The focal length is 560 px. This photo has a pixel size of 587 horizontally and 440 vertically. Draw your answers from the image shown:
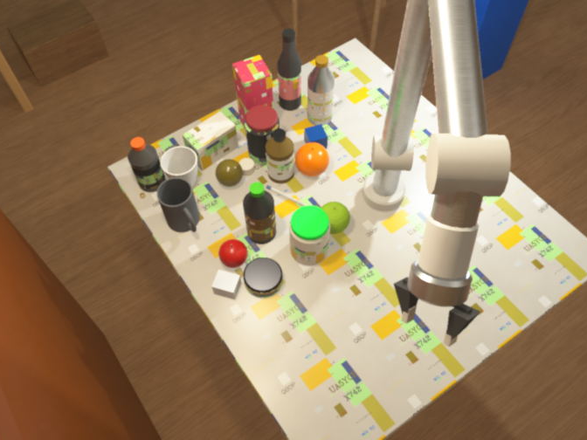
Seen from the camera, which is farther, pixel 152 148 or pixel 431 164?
pixel 152 148

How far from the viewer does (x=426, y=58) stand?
0.95 meters

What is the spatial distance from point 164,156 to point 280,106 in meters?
0.36

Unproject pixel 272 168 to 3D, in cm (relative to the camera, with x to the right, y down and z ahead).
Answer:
(-5.1, -12.2, 132.8)

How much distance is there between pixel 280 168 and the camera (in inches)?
52.00

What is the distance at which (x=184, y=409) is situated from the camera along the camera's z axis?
6.143ft

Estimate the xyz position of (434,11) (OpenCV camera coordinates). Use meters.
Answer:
(0.179, -0.265, 0.725)

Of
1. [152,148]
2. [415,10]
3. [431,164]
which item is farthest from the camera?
[152,148]

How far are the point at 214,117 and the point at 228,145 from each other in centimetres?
7.6

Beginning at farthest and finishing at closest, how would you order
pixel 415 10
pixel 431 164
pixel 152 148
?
1. pixel 152 148
2. pixel 415 10
3. pixel 431 164

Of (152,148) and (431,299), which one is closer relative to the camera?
(431,299)

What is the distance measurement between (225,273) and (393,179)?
0.42 metres

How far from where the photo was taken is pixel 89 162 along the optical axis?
2426 millimetres

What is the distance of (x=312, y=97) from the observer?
1390mm

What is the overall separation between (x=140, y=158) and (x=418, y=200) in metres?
0.65

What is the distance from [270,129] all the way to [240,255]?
30.3 centimetres

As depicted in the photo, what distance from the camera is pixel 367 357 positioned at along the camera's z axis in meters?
1.14

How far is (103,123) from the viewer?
2.54m

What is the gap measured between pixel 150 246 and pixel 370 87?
1.12 metres

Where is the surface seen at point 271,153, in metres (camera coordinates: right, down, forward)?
(-0.051, -0.152, 1.286)

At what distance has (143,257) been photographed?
2.18 m

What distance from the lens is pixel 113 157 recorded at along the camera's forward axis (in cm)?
243.9
